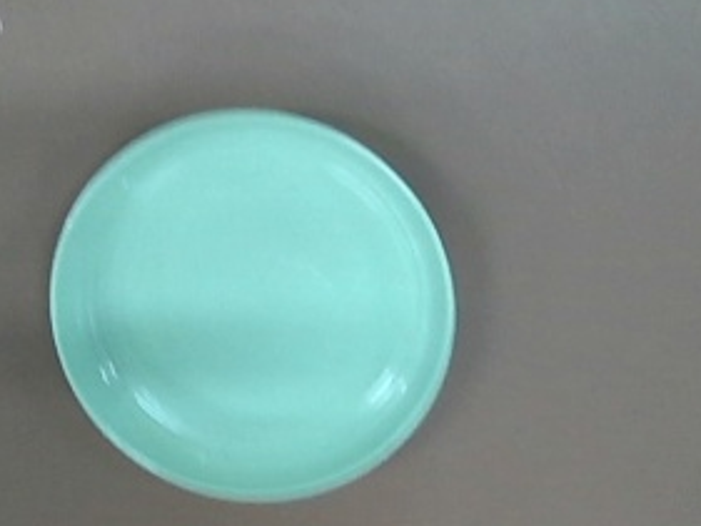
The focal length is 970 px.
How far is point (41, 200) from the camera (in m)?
0.481
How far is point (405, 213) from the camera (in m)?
0.462
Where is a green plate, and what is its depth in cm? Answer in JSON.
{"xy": [250, 287], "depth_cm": 49.1}
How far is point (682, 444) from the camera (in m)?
0.521
